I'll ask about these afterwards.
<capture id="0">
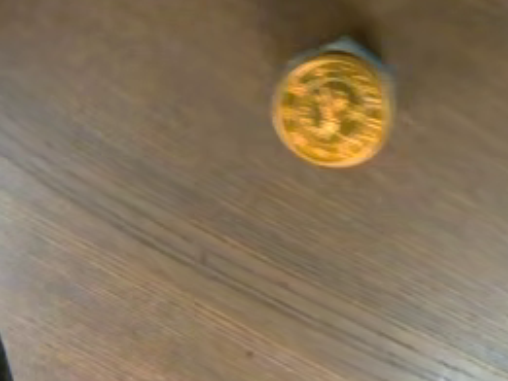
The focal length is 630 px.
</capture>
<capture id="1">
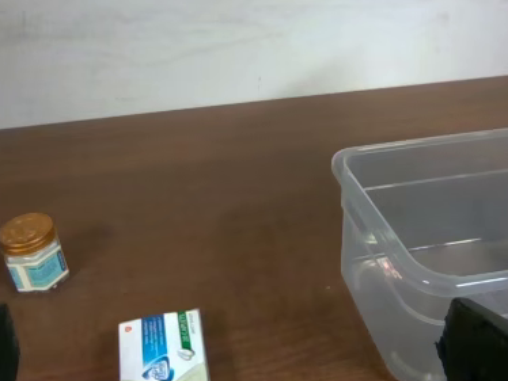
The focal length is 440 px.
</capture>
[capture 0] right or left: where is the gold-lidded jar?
Right.
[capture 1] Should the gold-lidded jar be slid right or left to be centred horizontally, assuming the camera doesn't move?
Right.
